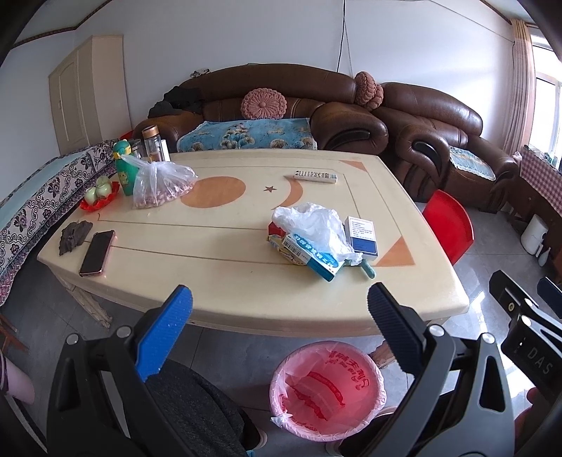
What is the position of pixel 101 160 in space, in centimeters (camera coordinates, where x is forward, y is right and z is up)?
(136.0, -159.4, 58.3)

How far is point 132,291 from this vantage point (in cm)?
34.6

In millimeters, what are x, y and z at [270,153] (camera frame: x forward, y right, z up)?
(892, -47, 315)

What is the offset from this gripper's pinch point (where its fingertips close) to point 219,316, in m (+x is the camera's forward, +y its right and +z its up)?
(0.206, -0.105, -0.120)

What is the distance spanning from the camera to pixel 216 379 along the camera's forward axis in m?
0.60

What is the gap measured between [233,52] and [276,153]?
5.260 ft

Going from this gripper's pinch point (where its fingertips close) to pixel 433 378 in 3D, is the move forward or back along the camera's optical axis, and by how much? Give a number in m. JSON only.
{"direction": "back", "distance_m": 0.088}

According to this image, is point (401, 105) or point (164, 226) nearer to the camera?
point (164, 226)

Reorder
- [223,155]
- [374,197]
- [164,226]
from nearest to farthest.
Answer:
[164,226] → [374,197] → [223,155]

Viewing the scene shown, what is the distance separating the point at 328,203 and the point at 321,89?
1467 mm

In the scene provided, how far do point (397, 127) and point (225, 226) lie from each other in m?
1.39

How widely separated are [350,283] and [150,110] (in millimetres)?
1800

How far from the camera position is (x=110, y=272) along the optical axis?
37.8 cm

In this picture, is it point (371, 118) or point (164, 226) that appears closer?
point (164, 226)

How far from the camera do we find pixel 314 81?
4.994 ft

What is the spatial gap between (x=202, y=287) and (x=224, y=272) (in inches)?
2.05

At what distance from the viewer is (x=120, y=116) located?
1884 millimetres

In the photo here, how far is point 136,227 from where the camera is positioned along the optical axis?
507 mm

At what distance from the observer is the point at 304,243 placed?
386 millimetres

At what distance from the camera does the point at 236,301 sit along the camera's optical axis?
35.0 centimetres

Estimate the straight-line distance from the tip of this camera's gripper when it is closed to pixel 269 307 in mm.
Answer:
236

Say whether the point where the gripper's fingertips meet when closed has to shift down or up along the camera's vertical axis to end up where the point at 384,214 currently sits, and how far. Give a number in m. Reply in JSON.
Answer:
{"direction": "up", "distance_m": 0.066}

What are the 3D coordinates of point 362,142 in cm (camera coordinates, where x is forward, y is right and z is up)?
(122.0, 51.1, 52.5)

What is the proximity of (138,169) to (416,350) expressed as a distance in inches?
31.33

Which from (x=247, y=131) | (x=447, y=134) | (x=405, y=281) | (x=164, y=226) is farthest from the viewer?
(x=447, y=134)

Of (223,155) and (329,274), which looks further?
(223,155)

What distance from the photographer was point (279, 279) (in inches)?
15.30
